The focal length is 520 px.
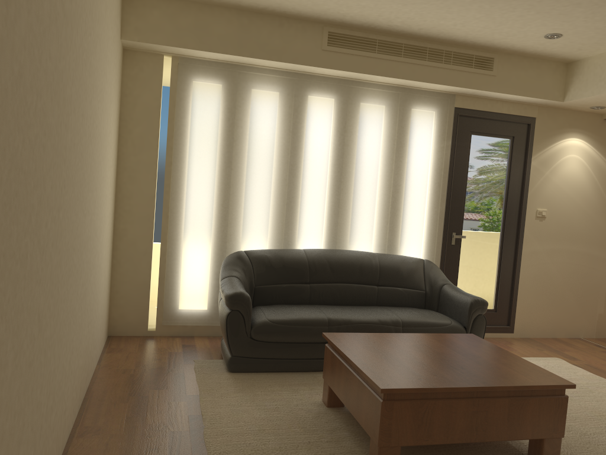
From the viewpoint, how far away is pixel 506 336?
5.91m

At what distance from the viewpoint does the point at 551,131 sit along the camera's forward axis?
584cm

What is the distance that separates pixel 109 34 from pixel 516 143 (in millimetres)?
4282

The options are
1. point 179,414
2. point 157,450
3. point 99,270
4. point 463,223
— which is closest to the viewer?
point 157,450

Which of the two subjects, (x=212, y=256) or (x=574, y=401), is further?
(x=212, y=256)

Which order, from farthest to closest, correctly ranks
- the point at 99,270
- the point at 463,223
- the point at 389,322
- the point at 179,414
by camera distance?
the point at 463,223, the point at 389,322, the point at 99,270, the point at 179,414

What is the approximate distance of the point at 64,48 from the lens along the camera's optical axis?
2189 mm

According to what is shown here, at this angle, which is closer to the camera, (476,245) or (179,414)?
(179,414)

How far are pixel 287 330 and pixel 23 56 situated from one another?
296 centimetres

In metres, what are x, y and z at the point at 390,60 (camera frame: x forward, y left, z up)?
(4.99, -0.83, 1.59)

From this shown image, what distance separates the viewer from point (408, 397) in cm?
274

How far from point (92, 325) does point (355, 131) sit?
9.94 ft

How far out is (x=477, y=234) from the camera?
578cm

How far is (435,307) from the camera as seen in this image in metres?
5.07

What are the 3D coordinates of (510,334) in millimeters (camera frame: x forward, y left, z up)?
(5921, -2340, -1205)

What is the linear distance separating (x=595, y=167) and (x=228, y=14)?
4421 millimetres

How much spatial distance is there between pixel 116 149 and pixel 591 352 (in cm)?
518

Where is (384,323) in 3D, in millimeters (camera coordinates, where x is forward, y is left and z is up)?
(4364, -677, -800)

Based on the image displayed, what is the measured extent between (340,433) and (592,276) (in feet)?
14.3

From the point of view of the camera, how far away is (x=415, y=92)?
17.7 ft

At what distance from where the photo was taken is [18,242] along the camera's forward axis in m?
1.66

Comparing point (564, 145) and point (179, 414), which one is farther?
point (564, 145)

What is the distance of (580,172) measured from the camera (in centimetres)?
598
